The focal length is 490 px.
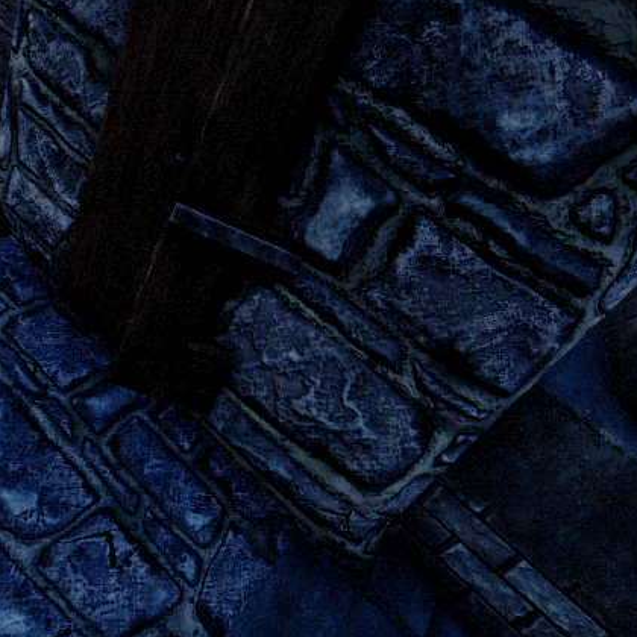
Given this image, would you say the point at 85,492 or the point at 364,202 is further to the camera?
the point at 85,492

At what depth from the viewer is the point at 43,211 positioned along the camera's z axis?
7.01 feet

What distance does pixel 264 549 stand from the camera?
6.41ft

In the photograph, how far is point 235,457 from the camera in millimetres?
2085

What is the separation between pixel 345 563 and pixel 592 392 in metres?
1.13

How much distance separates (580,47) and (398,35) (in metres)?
0.43

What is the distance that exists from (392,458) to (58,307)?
164 centimetres

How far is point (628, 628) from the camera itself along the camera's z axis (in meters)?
1.87

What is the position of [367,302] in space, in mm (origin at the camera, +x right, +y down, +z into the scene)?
(152, -58, 1507)

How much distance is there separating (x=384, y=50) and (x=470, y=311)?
2.44ft

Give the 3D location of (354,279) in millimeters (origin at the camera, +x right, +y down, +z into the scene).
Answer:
(110, -128, 1499)

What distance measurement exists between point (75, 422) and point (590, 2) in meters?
2.10

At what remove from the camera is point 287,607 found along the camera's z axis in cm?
185

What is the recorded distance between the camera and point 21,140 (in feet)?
6.69

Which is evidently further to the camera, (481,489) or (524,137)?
(481,489)

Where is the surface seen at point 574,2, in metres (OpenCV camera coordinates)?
(0.56, -0.69, 0.98)

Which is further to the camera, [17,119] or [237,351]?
[17,119]

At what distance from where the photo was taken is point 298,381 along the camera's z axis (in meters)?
1.76

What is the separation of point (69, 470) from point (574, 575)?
1835 mm

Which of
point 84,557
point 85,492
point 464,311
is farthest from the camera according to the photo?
point 85,492

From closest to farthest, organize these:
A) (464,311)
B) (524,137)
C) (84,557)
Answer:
(524,137) < (464,311) < (84,557)

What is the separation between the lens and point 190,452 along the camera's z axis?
6.82ft

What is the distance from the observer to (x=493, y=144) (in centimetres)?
117
